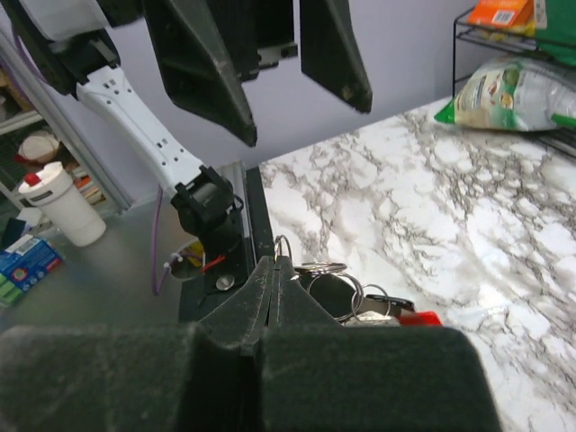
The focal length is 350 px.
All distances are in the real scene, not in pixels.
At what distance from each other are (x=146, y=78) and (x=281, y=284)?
0.716 meters

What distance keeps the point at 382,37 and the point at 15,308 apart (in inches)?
35.38

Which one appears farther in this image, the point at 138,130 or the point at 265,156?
the point at 265,156

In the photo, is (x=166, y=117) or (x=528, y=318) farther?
(x=166, y=117)

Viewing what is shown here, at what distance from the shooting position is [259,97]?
755mm

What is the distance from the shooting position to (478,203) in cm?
52.9

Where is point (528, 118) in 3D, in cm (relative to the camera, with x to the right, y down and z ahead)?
(39.0, -16.3, 57.1)

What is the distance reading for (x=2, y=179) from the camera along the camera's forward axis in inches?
87.74

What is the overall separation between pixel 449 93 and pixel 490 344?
648 mm

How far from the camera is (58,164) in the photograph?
707mm

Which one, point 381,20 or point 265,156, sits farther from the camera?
point 265,156

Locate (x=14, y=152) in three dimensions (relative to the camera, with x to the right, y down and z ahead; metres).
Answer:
(-1.760, -0.418, 2.230)

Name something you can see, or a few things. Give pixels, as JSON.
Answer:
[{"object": "pinched ring", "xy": [279, 247]}]

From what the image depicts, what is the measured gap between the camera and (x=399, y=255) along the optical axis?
0.500 metres

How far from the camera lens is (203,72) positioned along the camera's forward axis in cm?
17.2

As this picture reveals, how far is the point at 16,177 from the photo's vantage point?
2.322 metres

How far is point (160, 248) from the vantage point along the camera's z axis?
67.6 centimetres

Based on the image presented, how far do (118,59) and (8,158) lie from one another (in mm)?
2388
